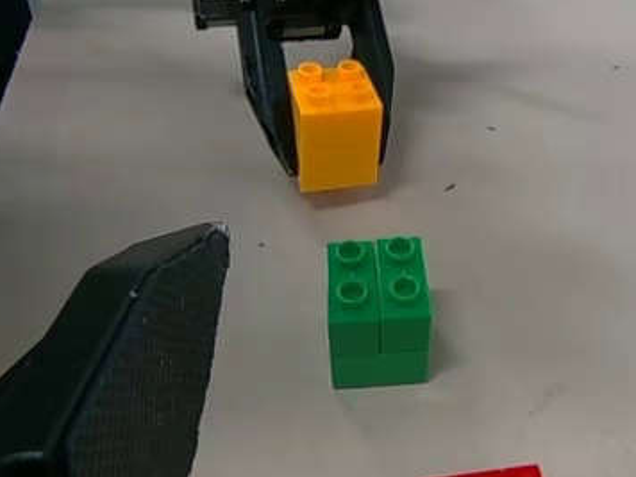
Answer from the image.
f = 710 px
Roughly how much farther back than the spot at x=581, y=470 is the spot at x=315, y=83, in cm? Leave out the unit. 5.4
Roughly how much farther back than the spot at x=506, y=361 is the spot at x=252, y=118, in cm? Leave out the unit. 8.4
Roughly how much farther back than the spot at x=581, y=422 is the spot at x=592, y=220, in cm? Leave out the unit. 5.5
Guess how far the spot at x=356, y=290 is from the lens. (Unit: cm) Leave out the unit. 21.4
Distance, the spot at x=506, y=361 to the spot at x=581, y=422, in cm? Leave out the unit. 3.0
What is the distance between the spot at x=252, y=118 and the spot at x=581, y=470, measured point to point, in cm? Leave out the unit. 19.6
